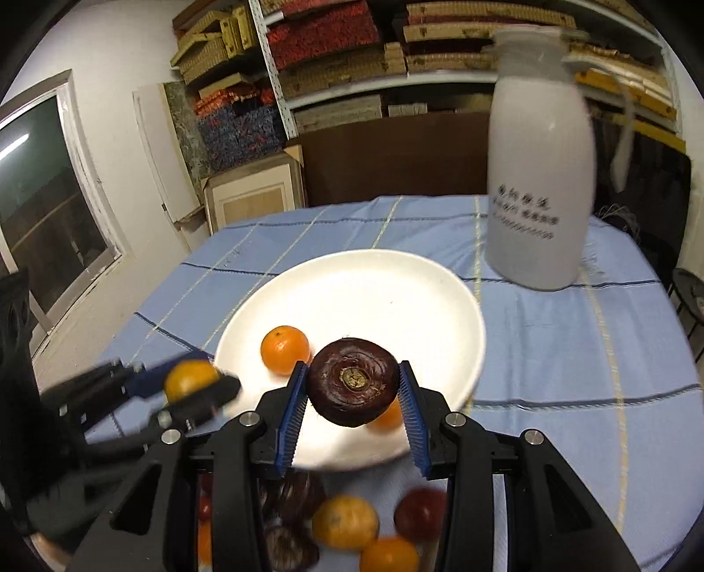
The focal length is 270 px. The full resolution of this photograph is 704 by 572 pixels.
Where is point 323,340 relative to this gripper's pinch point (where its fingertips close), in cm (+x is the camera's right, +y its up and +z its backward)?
(-3.3, -0.6, -14.7)

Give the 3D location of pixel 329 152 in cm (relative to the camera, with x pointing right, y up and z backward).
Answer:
(-10.2, 61.4, -101.1)

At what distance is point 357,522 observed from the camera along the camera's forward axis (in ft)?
0.40

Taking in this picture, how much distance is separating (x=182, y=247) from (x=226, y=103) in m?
0.84

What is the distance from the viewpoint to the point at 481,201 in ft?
1.47

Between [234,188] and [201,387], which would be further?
[234,188]

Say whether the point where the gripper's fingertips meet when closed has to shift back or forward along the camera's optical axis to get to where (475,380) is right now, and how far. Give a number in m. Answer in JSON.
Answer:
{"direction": "forward", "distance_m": 0.044}

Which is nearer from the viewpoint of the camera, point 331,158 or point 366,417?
point 366,417

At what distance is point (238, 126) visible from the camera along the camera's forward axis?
3.645 ft

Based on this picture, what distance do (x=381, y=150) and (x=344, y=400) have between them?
1.06 meters

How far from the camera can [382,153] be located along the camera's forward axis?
95.6 centimetres

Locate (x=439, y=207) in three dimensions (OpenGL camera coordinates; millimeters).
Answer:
(157, 171, -462)

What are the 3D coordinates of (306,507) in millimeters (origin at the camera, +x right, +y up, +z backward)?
(-31, -133, -134)

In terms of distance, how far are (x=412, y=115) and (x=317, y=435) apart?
1.05m

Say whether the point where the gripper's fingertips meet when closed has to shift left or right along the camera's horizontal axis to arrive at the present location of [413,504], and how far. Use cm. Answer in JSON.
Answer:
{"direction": "right", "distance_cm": 3.4}

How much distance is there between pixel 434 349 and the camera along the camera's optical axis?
0.778 feet

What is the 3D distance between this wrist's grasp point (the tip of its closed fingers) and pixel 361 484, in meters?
0.10

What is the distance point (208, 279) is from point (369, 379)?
44.8cm

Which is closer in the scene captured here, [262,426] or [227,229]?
[262,426]

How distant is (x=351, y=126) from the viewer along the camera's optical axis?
92.5 cm

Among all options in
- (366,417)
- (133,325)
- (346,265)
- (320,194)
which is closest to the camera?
(366,417)

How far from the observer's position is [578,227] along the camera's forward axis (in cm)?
20.9

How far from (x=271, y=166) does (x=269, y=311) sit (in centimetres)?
102.8

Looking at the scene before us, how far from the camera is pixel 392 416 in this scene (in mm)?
176

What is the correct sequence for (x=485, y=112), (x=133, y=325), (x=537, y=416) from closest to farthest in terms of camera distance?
(x=537, y=416) → (x=133, y=325) → (x=485, y=112)

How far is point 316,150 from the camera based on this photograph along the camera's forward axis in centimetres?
102.2

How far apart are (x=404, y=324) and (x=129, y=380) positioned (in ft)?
0.80
